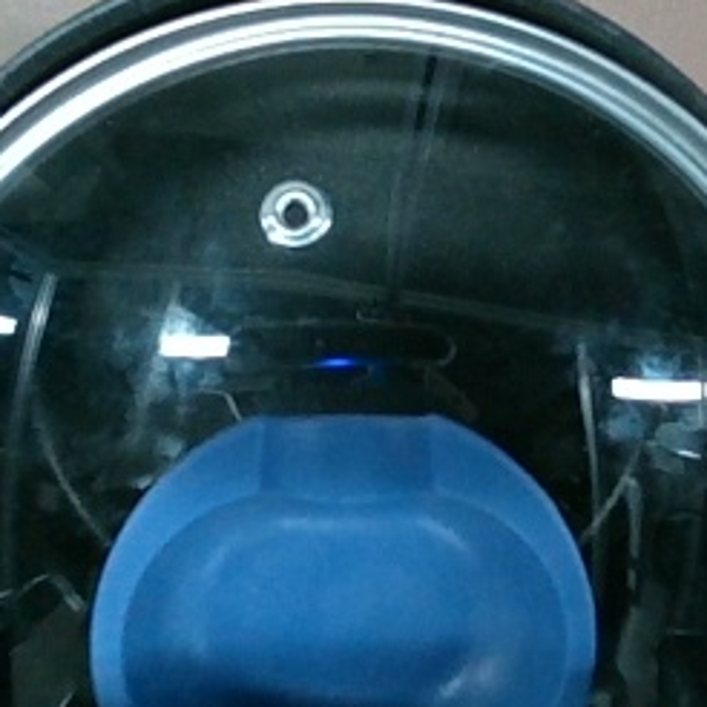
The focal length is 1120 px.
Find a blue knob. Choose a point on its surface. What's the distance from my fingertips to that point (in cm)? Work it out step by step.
Where the fingertips would meet: at (338, 654), depth ~ 16.4 cm
Blue knob: at (343, 599), depth ~ 13.4 cm
Forward = object depth - fingertip depth = 13.4 - 16.4 = -3.0 cm
Right of the fingertips ~ 0.2 cm
Down from the fingertips ~ -1.8 cm
Total distance = sqrt(forward**2 + right**2 + down**2) = sqrt((-3.0)**2 + 0.2**2 + (-1.8)**2) = 3.5 cm
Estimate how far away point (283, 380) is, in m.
0.160
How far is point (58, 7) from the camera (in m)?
0.246
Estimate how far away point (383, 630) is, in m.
0.134
